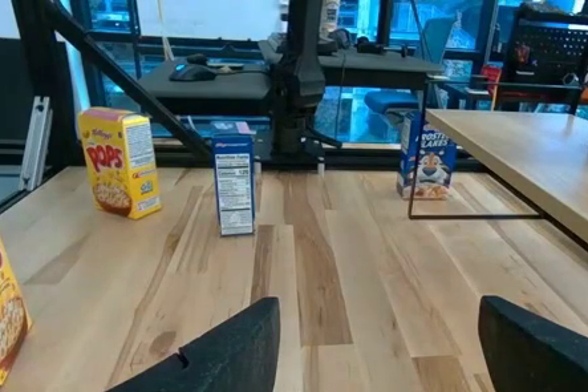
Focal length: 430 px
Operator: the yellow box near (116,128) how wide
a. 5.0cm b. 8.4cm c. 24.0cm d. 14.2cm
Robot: b
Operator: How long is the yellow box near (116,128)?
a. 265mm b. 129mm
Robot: b
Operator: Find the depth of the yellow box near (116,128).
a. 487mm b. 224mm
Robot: a
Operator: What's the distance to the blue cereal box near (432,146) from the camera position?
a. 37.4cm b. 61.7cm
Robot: b
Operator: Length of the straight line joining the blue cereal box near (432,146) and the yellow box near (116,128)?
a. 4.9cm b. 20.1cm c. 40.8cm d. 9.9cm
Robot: c
